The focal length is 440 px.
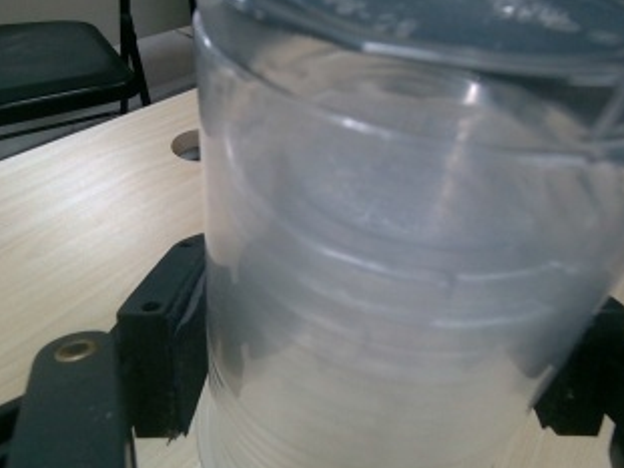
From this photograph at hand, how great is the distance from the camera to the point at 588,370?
7.3 centimetres

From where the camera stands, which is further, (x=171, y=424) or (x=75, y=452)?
(x=171, y=424)

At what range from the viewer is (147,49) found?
172.1cm

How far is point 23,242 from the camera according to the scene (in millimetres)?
276

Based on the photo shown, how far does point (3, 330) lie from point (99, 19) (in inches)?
55.16

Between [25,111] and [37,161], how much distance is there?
662 millimetres

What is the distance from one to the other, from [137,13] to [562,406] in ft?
5.69

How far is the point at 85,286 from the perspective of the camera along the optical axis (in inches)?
10.10

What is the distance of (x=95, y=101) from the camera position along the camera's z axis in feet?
3.09

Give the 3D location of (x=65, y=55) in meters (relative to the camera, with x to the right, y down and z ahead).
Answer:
(-0.555, -0.402, 0.968)

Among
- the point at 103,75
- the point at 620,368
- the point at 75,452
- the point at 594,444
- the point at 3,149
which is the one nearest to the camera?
the point at 75,452

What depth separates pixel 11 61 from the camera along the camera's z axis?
0.92 meters

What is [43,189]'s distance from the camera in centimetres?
31.3

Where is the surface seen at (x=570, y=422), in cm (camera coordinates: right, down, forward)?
(4.6, 3.3, 7.7)

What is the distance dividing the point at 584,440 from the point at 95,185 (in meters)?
0.35

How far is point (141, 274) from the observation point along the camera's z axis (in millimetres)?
267

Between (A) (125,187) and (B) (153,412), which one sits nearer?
(B) (153,412)

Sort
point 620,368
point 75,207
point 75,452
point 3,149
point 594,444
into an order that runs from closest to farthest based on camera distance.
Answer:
point 75,452, point 620,368, point 594,444, point 75,207, point 3,149

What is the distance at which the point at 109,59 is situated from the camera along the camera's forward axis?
979 millimetres

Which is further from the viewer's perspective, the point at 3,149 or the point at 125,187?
the point at 3,149

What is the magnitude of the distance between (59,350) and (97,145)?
33.7 cm

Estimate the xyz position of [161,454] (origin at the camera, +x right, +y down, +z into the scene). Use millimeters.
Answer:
(-68, 100, 195)

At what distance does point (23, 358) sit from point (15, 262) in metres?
0.07
